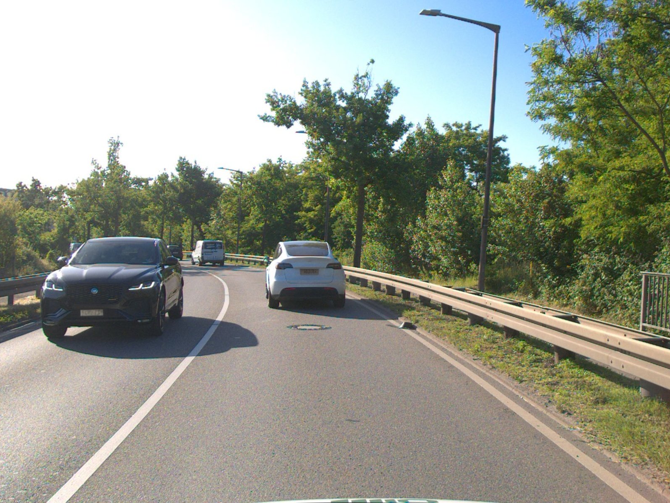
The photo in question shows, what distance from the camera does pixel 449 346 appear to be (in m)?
10.3

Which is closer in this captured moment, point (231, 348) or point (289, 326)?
point (231, 348)

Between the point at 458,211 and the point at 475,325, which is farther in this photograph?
the point at 458,211

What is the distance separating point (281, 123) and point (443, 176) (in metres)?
14.4

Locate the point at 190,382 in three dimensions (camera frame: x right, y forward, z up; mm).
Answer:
(-1613, 7604, -1400)

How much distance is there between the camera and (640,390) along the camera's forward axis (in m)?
6.17

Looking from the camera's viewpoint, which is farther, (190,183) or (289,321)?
(190,183)

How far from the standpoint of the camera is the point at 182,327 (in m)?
12.7

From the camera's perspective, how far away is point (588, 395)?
6.38 m

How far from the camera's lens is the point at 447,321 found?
12674 millimetres

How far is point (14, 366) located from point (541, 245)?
44.9ft

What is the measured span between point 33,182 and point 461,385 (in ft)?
184

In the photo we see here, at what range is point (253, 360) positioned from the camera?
30.2 feet

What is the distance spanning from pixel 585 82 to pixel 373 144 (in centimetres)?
1734

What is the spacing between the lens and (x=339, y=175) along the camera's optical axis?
26215 millimetres

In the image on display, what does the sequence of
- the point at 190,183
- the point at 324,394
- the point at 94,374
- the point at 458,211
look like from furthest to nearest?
1. the point at 190,183
2. the point at 458,211
3. the point at 94,374
4. the point at 324,394

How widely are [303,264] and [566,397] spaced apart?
390 inches

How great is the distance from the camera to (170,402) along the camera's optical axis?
22.2 feet

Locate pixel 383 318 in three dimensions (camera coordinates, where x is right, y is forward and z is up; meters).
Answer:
(1.05, 14.51, -1.36)

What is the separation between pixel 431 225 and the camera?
3375 centimetres

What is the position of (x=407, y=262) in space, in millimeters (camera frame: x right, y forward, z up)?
(4035, 37645, -564)

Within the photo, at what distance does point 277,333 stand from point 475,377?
4821mm

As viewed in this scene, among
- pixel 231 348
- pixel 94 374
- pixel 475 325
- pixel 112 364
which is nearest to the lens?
pixel 94 374
